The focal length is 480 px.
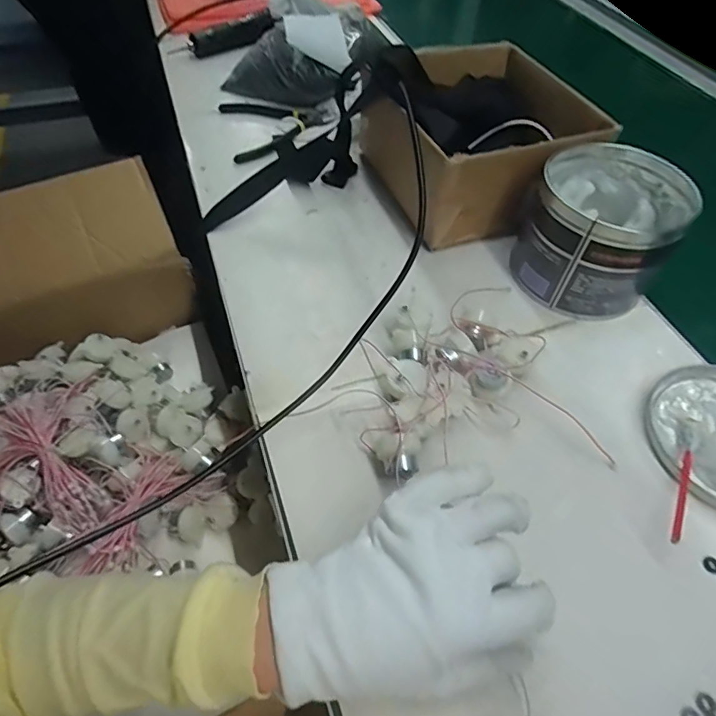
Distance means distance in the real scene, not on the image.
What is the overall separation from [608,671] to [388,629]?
153 millimetres

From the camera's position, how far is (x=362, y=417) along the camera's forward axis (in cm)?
36.8

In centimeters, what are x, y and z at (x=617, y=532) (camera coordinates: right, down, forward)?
(18.0, 12.1, 33.5)

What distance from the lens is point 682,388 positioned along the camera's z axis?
0.40 metres

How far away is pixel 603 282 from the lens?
41.5 centimetres

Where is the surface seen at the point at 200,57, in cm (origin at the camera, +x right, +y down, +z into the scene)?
(-23.6, -45.1, 72.6)

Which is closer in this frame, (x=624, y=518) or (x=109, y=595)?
(x=109, y=595)

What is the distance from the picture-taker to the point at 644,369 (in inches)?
16.10

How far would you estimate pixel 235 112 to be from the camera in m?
0.64

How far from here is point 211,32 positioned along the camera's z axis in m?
0.74

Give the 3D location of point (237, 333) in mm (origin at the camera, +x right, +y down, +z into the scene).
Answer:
(-106, -22, 425)

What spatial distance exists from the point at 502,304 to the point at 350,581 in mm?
286

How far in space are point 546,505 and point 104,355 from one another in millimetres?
479

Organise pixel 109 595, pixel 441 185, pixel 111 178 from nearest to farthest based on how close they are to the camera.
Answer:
pixel 109 595
pixel 441 185
pixel 111 178

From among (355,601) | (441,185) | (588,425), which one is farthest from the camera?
(441,185)

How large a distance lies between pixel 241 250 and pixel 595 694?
44.0cm

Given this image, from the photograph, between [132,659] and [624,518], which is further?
[624,518]

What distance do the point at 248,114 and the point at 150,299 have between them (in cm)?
27.6

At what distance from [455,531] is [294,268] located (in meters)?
0.30

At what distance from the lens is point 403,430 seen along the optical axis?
339 millimetres

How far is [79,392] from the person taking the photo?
491 mm

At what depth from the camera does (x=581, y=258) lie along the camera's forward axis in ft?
1.32

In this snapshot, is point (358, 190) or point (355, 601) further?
point (358, 190)
